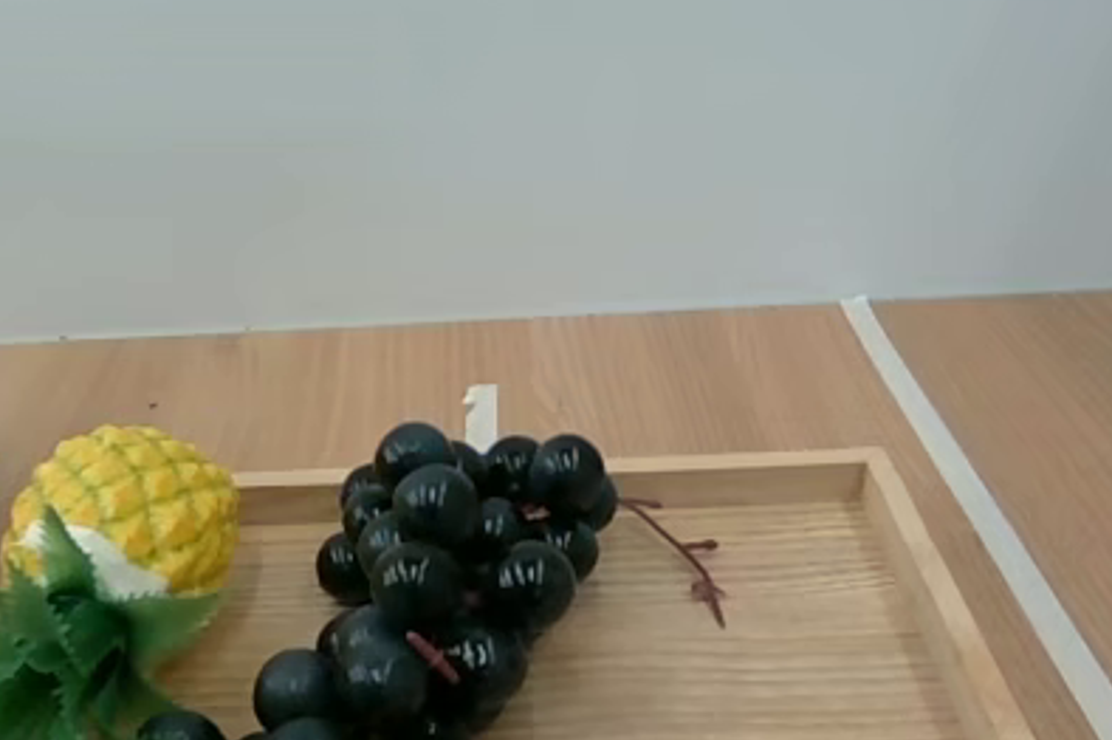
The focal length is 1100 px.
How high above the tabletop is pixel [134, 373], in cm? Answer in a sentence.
Its height is 0.0 centimetres.
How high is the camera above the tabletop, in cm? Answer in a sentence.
The camera is at 21.8 centimetres.
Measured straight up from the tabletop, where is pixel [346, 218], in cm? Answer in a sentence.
It's 4.9 centimetres up.
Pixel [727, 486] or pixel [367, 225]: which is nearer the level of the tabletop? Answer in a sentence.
It's pixel [727, 486].
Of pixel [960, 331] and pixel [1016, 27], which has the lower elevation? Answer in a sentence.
Pixel [960, 331] is lower.
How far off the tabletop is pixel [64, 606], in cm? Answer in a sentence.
Its height is 5.5 centimetres.
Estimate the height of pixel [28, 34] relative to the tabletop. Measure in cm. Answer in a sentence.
Its height is 12.7 centimetres.
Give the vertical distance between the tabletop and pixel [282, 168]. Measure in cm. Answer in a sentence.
Its height is 7.1 centimetres.
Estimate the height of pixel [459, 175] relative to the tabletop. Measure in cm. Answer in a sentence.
Its height is 6.5 centimetres.
